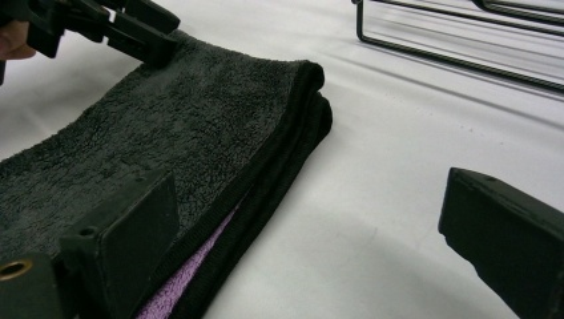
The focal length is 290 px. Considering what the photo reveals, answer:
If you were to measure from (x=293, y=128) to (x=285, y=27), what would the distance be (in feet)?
0.430

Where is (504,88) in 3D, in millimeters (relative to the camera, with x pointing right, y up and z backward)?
(133, 42, -170)

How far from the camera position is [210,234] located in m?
0.133

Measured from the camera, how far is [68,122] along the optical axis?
0.727 feet

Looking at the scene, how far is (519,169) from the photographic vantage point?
0.140m

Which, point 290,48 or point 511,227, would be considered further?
point 290,48

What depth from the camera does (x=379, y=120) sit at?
0.172 meters

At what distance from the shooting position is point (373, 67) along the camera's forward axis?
0.657 ft

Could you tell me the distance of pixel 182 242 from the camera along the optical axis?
12.8cm

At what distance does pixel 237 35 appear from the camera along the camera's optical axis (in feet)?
0.827

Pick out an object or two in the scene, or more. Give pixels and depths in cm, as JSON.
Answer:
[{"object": "towel", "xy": [165, 133], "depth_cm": 16.9}]

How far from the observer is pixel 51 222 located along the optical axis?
0.140 metres

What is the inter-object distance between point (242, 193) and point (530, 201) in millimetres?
108

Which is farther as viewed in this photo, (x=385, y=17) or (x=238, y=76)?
(x=385, y=17)

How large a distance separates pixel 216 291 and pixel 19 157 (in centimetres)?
15.6

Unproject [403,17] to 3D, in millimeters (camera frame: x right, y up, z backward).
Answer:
(96, 112, -227)

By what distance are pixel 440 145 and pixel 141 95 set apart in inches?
7.38
